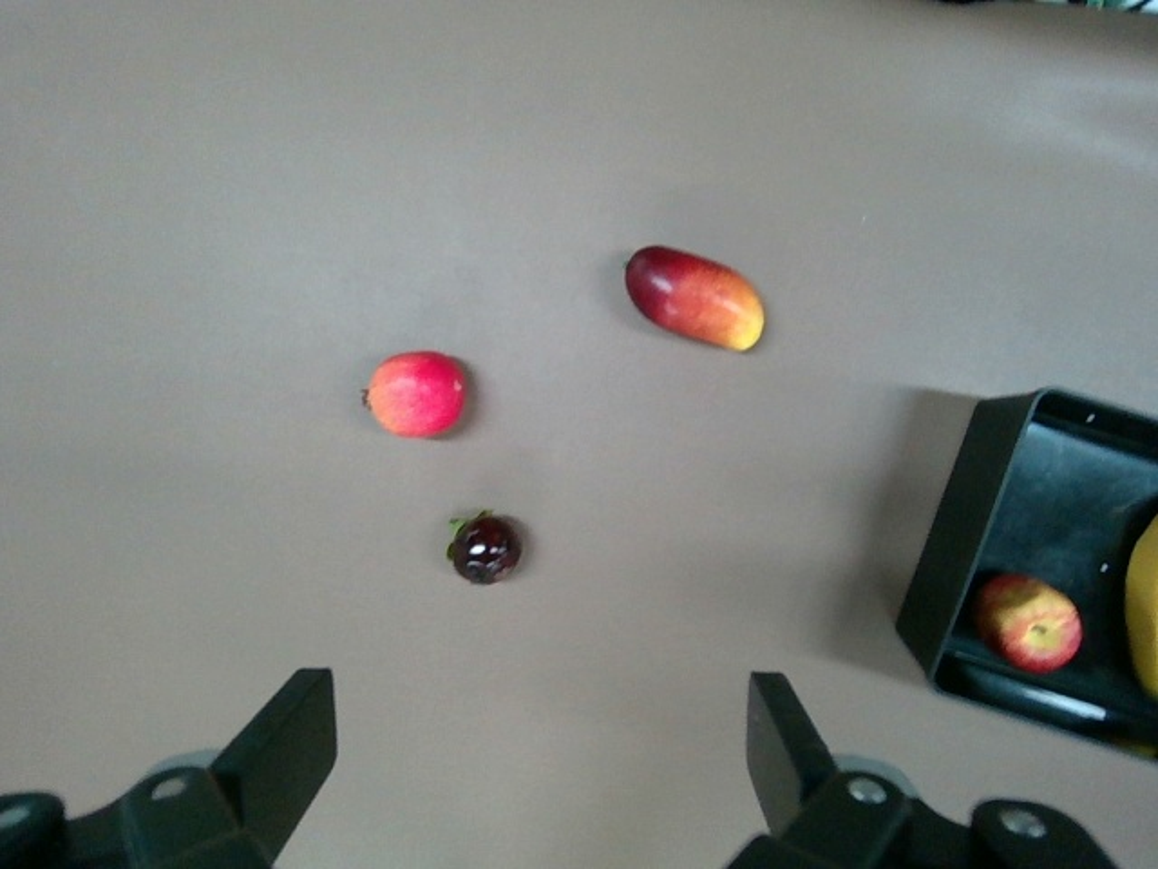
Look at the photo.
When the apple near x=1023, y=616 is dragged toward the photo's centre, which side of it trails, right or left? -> Right
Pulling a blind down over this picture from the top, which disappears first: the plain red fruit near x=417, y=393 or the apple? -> The plain red fruit
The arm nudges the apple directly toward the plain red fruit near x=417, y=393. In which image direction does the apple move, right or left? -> Left
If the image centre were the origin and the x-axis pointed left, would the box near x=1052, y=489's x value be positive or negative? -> Negative
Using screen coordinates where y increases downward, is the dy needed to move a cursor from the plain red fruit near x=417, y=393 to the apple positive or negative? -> Positive
